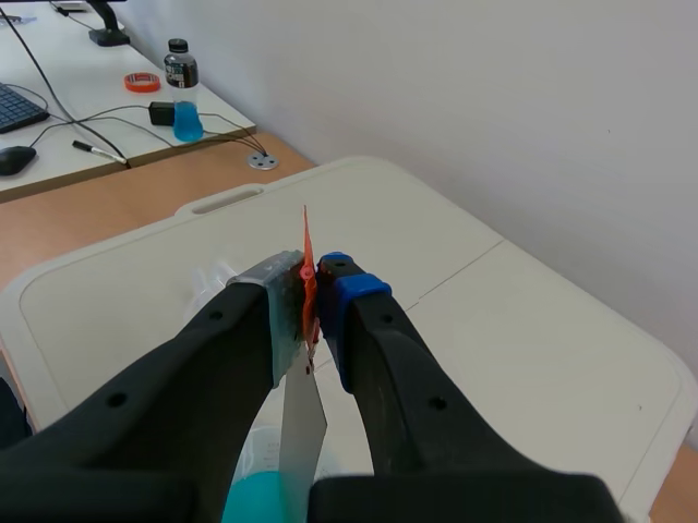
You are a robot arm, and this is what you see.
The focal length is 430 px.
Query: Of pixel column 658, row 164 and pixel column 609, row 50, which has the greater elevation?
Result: pixel column 609, row 50
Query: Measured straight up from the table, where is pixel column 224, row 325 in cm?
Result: 28.8cm
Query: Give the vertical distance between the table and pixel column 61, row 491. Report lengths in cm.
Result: 31.1cm
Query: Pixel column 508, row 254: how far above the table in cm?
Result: 0.0cm
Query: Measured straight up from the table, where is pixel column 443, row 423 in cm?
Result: 30.3cm
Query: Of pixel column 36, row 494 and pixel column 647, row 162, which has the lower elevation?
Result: pixel column 647, row 162
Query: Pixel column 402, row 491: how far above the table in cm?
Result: 31.6cm
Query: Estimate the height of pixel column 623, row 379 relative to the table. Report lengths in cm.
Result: 0.0cm
